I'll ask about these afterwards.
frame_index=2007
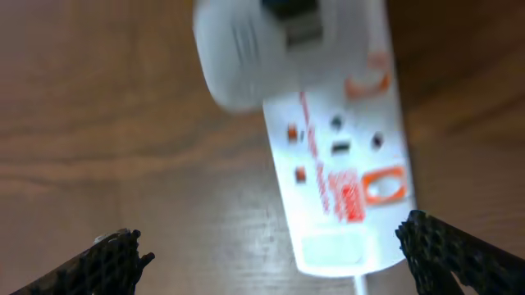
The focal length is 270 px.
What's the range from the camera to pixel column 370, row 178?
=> The depth is 132 mm.
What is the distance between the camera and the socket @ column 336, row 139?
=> Roughly 134 mm from the viewpoint.
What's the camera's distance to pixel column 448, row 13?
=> Maybe 132 mm.
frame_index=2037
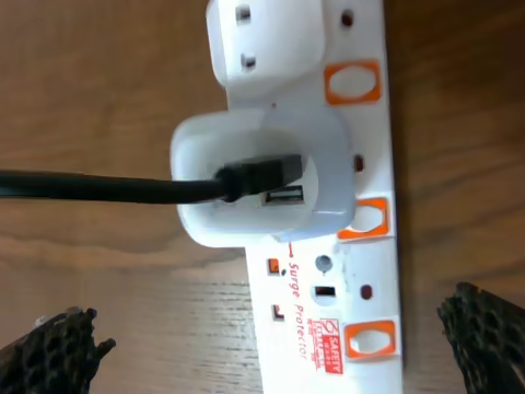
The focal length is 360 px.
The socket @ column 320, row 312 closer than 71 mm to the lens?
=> No.
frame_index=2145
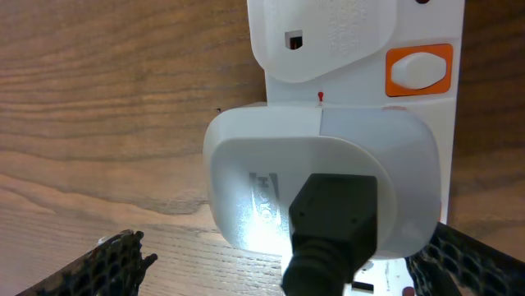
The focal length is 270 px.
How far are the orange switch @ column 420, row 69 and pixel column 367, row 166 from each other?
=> Approximately 44 mm.
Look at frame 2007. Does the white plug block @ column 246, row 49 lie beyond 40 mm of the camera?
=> Yes.
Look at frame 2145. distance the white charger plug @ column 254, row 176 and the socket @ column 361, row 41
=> About 55 mm apart.
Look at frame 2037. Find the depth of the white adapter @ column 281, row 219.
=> About 120 mm.
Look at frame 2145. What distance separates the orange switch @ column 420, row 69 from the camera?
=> It's 85 mm away.
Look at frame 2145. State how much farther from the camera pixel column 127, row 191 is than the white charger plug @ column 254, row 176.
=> It's 103 mm deeper.
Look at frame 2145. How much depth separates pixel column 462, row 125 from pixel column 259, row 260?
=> Pixel column 259, row 260 is 51 mm farther back.
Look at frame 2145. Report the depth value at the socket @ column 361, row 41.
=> Depth: 85 mm.
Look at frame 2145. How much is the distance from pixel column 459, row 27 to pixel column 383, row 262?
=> Best guess: 89 mm.
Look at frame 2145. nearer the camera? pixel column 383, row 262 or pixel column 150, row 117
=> I'd say pixel column 383, row 262.
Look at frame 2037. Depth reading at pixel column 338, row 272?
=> Approximately 153 mm.
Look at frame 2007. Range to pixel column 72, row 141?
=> It's about 212 mm away.
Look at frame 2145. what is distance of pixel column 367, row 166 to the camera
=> The depth is 64 mm.
